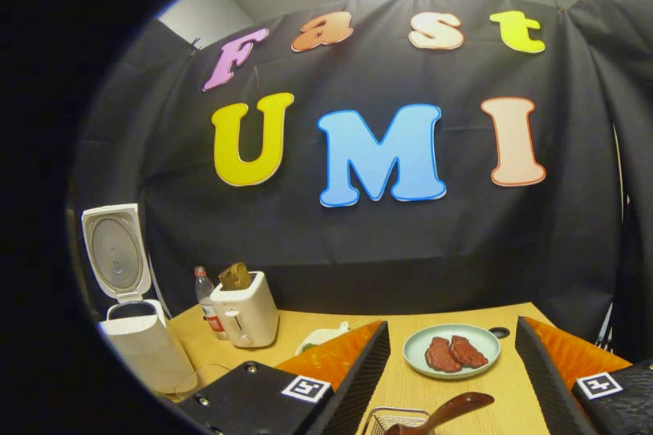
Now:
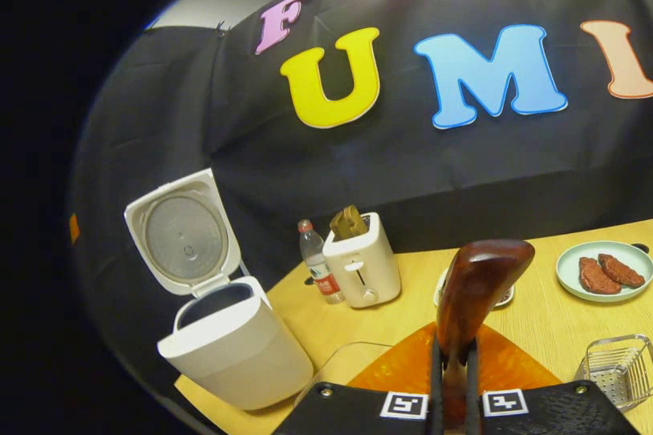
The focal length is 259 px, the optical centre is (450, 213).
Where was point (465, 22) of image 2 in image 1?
[371, 97]
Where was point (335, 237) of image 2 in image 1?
[223, 287]
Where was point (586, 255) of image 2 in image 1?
[440, 336]
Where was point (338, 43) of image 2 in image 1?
[260, 104]
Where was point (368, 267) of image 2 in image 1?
[244, 317]
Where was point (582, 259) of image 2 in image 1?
[435, 339]
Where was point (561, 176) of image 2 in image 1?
[429, 260]
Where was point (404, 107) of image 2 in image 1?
[301, 179]
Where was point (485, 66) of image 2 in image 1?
[374, 148]
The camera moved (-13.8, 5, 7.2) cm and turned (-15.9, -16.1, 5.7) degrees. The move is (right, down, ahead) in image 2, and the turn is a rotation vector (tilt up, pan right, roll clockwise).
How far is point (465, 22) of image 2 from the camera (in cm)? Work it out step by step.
Match in image 1: (371, 97)
Lens distortion: too large to triangulate
Depth by eye: about 49.8 cm
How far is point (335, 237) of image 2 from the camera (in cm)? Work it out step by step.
Match in image 1: (223, 287)
Lens distortion: too large to triangulate
Depth by eye: about 51.9 cm
